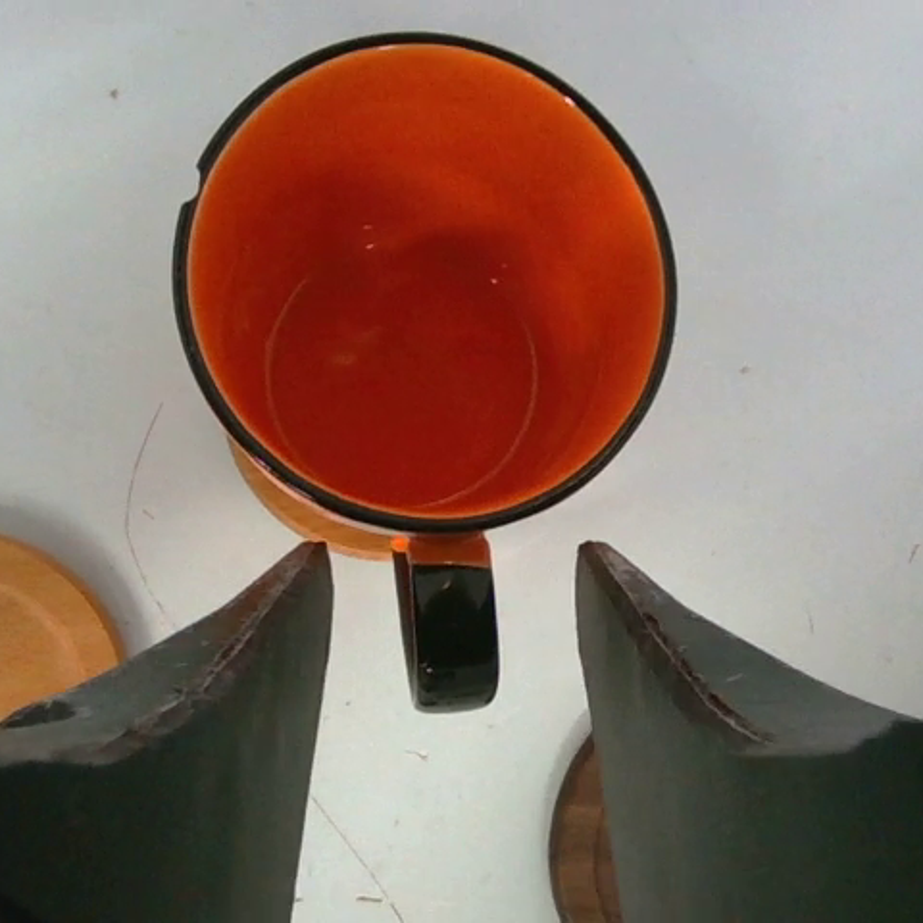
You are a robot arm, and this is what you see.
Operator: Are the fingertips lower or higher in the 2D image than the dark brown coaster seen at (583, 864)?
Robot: higher
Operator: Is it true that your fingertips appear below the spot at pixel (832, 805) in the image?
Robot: no
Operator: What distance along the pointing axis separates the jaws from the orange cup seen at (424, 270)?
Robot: 0.092 m
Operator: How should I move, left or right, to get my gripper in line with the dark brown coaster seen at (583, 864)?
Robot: right
